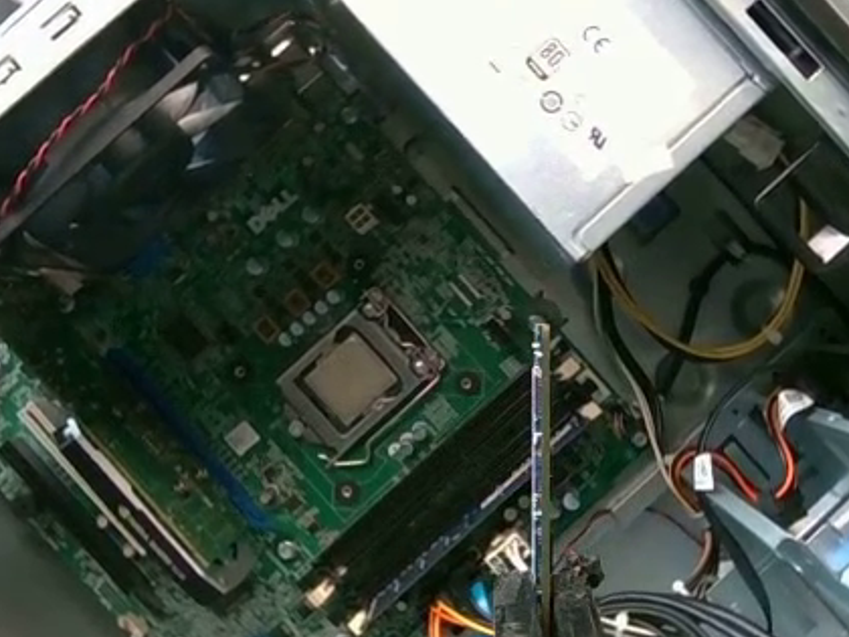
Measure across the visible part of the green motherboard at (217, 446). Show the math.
Real size ≈ 24.4 cm
Edges: (74, 569), (472, 229)
Size in pixels = √((472 − 74)² + (569 − 229)²) = 523 px
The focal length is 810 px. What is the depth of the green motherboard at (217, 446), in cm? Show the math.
Depth = focal length × real size / size in pixels = 810 × 24.4 / 523 = 37.8 cm
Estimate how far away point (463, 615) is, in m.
0.339
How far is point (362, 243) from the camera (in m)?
0.377
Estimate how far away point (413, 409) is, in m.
0.375
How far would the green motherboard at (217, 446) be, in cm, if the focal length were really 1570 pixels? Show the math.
Depth = focal length × real size / size in pixels = 1570 × 24.4 / 523 = 73.2 cm
